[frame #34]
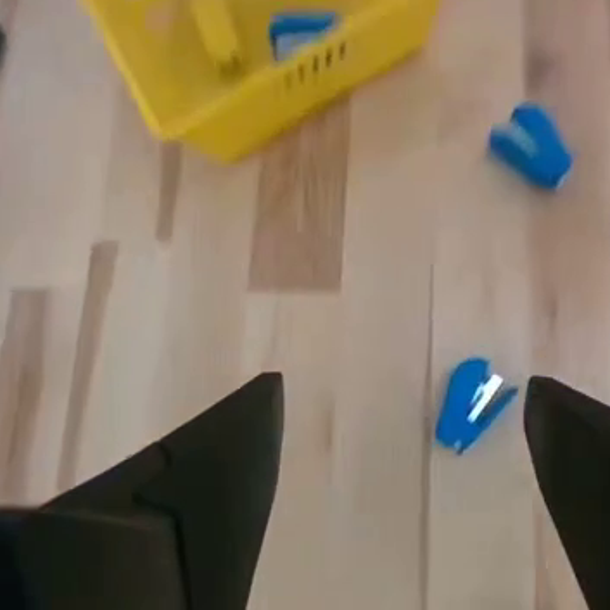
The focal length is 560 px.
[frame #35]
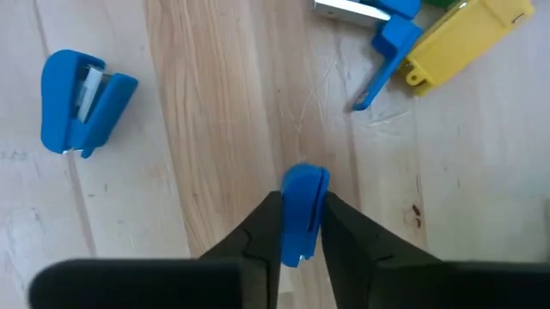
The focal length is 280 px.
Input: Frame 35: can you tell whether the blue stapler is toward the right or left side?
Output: Left
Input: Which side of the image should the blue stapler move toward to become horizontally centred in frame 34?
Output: Left
